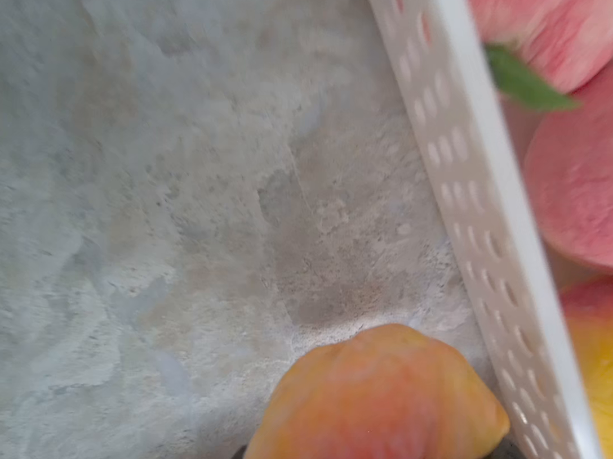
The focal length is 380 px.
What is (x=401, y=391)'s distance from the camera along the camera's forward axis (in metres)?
0.075

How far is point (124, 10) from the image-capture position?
0.155 m

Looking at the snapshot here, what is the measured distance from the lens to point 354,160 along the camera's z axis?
0.152 m

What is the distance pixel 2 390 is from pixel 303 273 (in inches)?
4.88

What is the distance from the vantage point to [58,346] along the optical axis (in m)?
0.168

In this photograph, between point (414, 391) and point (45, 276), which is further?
point (45, 276)

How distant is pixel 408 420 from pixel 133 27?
0.156m

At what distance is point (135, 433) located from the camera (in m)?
0.169

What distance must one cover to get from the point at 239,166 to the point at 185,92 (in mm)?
31

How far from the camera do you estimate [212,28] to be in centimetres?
15.2

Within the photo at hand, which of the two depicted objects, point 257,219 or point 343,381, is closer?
point 343,381

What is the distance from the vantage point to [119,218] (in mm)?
162

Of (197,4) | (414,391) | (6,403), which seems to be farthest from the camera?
(6,403)

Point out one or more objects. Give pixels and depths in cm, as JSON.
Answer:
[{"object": "orange peach", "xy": [372, 418], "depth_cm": 7.3}]

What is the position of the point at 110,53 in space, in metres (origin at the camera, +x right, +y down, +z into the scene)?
(-0.069, -0.060, 0.156)

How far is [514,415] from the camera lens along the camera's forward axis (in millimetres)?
145

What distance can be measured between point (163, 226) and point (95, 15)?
7.4 centimetres

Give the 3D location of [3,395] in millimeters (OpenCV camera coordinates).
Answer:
(-115, 61, 172)
